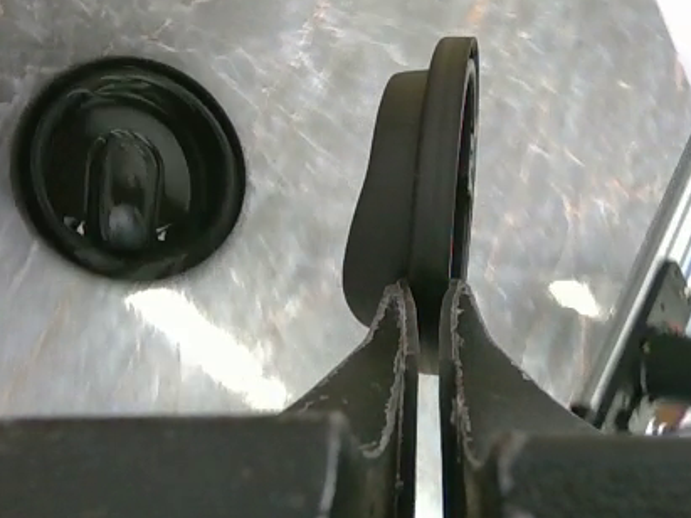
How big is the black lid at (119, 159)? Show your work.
True span ≈ 8.7 cm
Opposite edges: (47, 87), (211, 251)
Span in pixels = sqrt((211 - 47)^2 + (251 - 87)^2) = 232 px
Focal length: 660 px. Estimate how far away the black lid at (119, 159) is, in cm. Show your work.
Distance = focal length * true span / span in pixels = 660 * 8.7 / 232 = 24.7 cm
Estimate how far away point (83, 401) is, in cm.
26.2
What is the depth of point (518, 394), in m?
0.09
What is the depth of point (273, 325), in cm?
32.4
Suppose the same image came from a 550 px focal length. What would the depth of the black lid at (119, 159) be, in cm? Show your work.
Distance = focal length * true span / span in pixels = 550 * 8.7 / 232 = 20.6 cm
